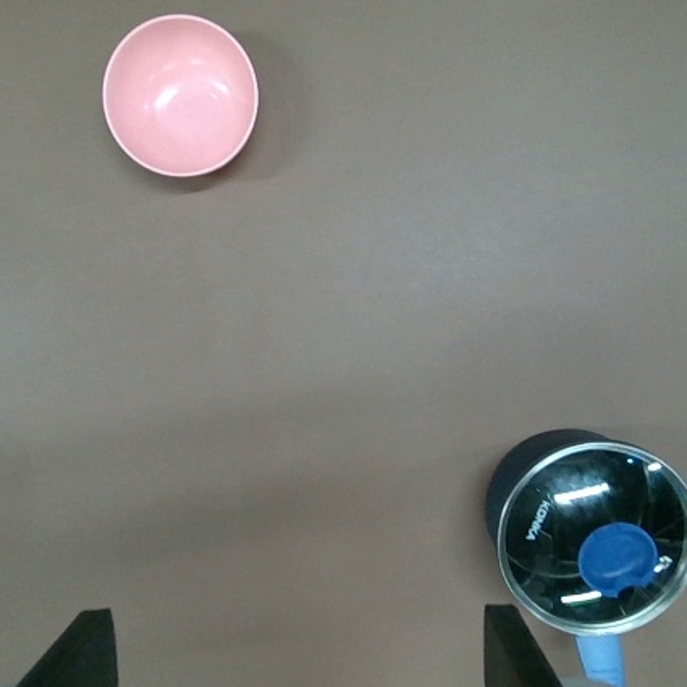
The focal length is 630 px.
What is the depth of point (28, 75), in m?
0.591
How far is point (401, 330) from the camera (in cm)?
60.2
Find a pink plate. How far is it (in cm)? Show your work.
Location: (181, 88)
Opposite edges: (104, 95), (257, 95)
Span in the image = 257 − 104 = 153 px
Real span ≈ 13.4 cm
Distance = focal length × real span / span in the image = 630 × 13.4 / 153 = 55.2 cm
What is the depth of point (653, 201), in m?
0.578
